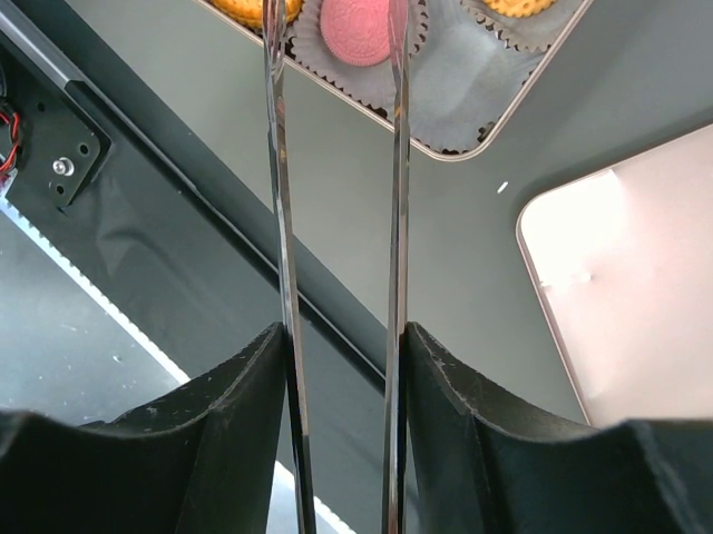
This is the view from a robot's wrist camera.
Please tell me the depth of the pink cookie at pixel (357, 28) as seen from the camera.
8.8 inches
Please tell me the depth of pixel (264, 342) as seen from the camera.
4.6 inches
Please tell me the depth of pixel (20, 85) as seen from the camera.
11.7 inches
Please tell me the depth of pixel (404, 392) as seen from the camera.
5.2 inches
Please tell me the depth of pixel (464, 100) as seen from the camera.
9.2 inches
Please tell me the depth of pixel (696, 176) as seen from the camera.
9.0 inches
